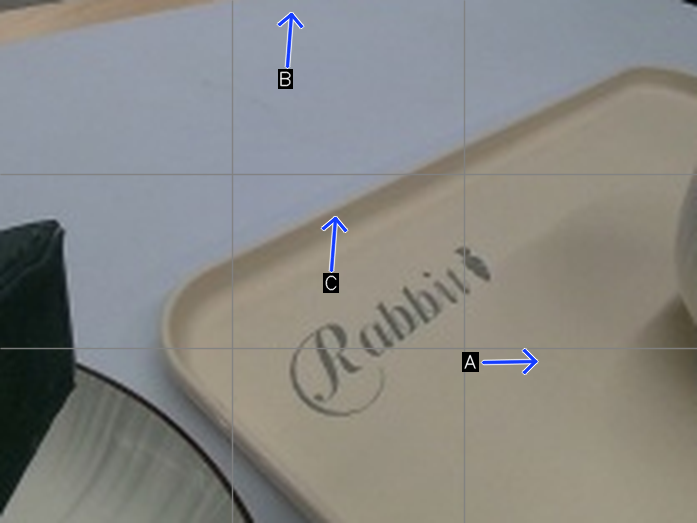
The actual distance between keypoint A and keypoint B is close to 31 centimetres.
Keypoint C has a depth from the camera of 27 centimetres.
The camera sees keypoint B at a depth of 46 centimetres.
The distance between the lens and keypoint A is 24 centimetres.
